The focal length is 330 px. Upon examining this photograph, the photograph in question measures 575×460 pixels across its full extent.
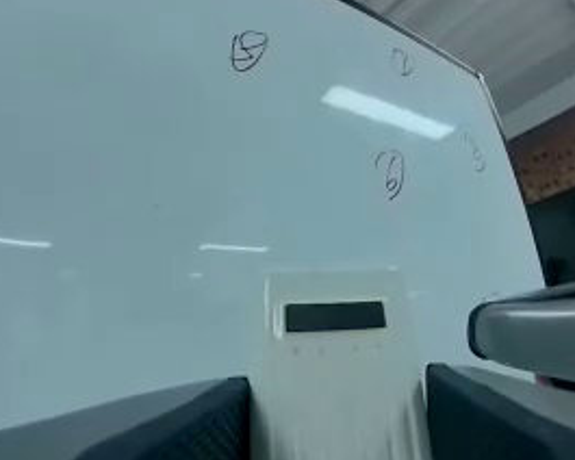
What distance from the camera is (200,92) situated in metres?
0.27

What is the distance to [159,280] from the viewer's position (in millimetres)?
213

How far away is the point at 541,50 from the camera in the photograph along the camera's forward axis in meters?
1.81

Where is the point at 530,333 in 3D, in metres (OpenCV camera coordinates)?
(0.091, 0.040, 0.101)

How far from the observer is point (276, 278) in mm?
98

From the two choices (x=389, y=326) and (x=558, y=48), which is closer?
(x=389, y=326)

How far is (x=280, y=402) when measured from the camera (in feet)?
0.27

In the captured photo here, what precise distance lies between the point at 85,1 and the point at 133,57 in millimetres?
80

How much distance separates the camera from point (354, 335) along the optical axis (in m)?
0.09

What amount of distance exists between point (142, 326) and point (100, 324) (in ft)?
0.08

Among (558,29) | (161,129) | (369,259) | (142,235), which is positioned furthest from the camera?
(558,29)

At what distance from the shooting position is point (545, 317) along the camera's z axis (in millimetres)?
96

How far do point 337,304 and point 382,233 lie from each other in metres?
0.24

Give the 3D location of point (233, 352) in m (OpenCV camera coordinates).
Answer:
(-0.038, 0.084, 0.220)

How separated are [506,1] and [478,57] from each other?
517 mm

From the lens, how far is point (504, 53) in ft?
6.18

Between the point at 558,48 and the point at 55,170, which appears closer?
the point at 55,170

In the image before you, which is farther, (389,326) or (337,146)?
(337,146)

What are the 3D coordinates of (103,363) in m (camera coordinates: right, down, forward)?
(-0.113, 0.080, 0.182)

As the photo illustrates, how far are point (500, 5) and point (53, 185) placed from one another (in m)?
2.37

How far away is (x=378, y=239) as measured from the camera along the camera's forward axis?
31.4cm

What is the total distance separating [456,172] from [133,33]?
42.5 centimetres

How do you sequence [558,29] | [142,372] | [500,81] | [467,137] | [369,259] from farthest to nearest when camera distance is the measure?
[500,81] → [558,29] → [467,137] → [369,259] → [142,372]
